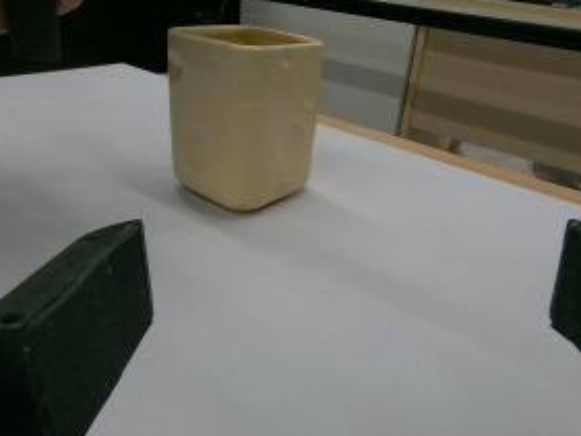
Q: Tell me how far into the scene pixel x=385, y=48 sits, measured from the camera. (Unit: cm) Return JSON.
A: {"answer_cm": 146.4}
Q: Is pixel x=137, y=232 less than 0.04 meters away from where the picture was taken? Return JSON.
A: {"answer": false}
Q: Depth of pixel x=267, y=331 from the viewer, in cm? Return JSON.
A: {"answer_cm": 21.2}
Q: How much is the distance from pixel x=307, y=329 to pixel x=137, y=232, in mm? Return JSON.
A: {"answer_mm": 141}
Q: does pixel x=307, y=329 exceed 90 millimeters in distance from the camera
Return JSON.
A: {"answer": true}
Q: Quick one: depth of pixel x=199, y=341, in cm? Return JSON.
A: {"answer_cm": 20.4}
